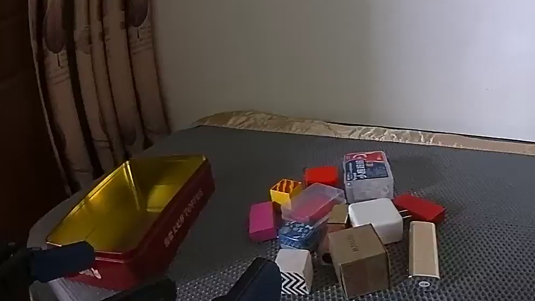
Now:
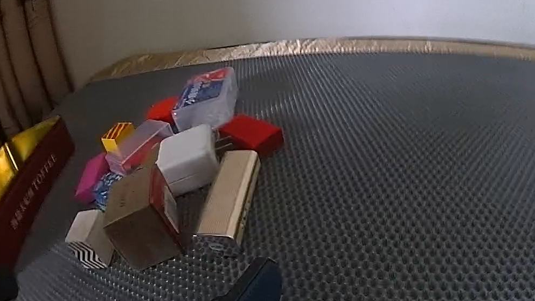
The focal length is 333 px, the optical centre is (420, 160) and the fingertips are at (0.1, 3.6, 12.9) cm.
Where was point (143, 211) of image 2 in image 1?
[379, 256]
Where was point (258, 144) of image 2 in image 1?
[433, 218]
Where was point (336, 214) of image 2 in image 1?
[503, 271]
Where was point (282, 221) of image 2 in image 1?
[462, 271]
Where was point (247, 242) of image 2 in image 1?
[441, 282]
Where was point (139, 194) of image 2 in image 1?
[371, 244]
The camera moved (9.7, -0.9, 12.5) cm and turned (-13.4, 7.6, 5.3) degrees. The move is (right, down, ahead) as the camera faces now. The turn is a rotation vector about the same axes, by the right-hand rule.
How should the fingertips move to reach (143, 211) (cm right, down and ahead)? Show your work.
Match in image 1: (379, 256)
Lens distortion: too large to triangulate
Depth by eye ≈ 14.3 cm
Right of the camera ≈ -16.2 cm
Down from the camera ≈ 3.0 cm
Offset = (right, down, depth) - fingertips = (-16.2, 3.0, 14.3) - (0.1, 3.6, 12.9) = (-16.3, -0.6, 1.4) cm
Would closing now pinch that exact spot? no
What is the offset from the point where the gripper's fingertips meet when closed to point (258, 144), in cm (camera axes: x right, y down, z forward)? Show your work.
Match in image 1: (433, 218)
Lens distortion: too large to triangulate
Depth by eye ≈ 24.2 cm
Right of the camera ≈ -12.8 cm
Down from the camera ≈ -1.2 cm
Offset = (right, down, depth) - fingertips = (-12.8, -1.2, 24.2) - (0.1, 3.6, 12.9) = (-12.9, -4.8, 11.3) cm
Would closing now pinch that exact spot? no
